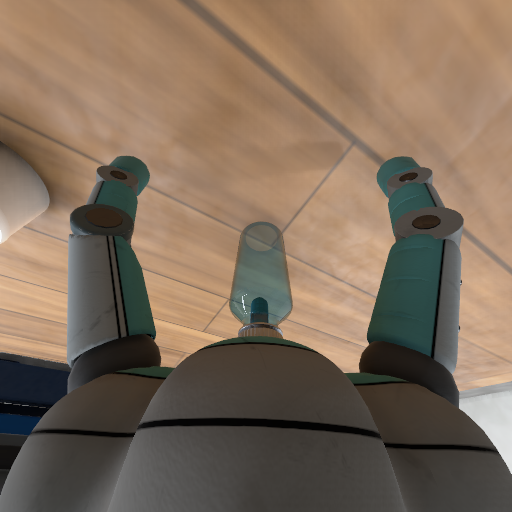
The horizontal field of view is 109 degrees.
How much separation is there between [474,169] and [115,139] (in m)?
0.321

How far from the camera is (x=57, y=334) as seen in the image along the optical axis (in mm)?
405

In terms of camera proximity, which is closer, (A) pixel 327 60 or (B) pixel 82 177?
(A) pixel 327 60

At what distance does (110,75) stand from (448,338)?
0.236 m

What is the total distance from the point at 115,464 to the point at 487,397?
590.8cm

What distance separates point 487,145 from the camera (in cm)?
15.2

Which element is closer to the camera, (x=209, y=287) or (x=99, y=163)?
(x=99, y=163)

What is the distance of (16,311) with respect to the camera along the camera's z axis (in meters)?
0.347

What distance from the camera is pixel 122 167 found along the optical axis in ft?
0.362

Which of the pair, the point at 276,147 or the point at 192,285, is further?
the point at 192,285

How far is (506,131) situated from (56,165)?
0.392m

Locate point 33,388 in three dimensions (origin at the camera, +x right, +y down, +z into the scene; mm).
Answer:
(-1674, 997, 1363)

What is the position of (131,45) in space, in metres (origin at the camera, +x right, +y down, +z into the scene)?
(-0.084, -0.141, 0.121)

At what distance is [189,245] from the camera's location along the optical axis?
9.07 inches

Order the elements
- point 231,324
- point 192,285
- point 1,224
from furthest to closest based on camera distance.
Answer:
point 231,324 → point 192,285 → point 1,224

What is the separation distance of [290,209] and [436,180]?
13.7 cm

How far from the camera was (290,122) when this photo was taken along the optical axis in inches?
5.74

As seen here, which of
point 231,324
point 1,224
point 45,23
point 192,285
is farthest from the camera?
point 231,324

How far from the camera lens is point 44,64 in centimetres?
12.9

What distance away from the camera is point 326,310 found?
0.314 metres

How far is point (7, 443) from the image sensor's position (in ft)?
3.392

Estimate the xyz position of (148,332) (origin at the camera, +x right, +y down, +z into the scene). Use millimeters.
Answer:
(-37, 26, 62)

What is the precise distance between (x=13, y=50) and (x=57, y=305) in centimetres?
36.5
